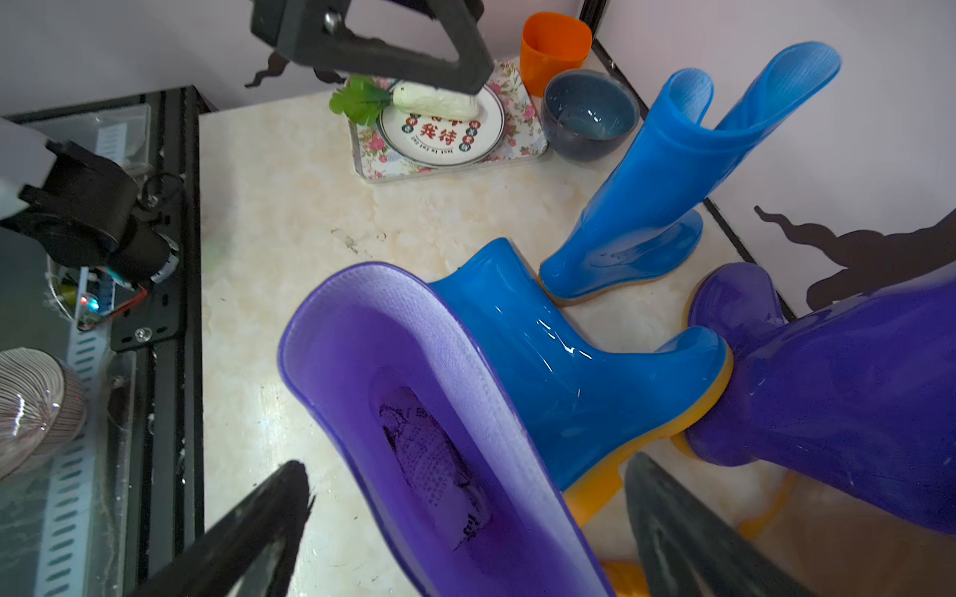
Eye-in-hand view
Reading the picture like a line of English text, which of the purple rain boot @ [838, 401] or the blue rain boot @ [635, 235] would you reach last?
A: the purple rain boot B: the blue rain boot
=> A
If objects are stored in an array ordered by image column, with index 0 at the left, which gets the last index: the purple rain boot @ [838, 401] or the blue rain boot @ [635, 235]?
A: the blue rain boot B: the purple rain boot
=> B
